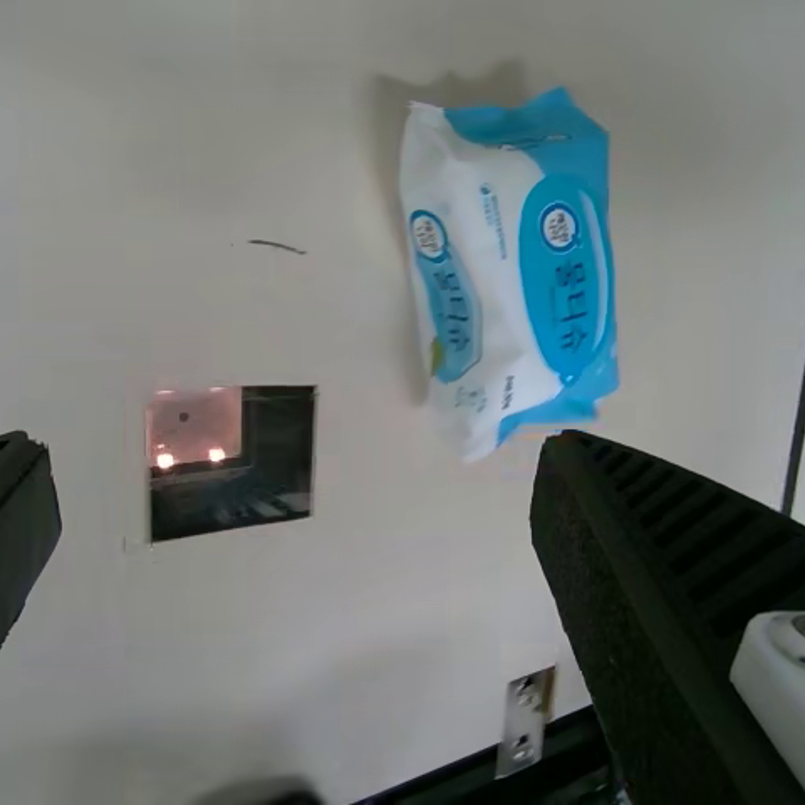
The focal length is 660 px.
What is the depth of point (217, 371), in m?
0.251
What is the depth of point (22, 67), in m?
0.202
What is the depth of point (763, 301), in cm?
41.3
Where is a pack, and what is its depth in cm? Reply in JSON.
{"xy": [517, 277], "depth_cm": 24.4}
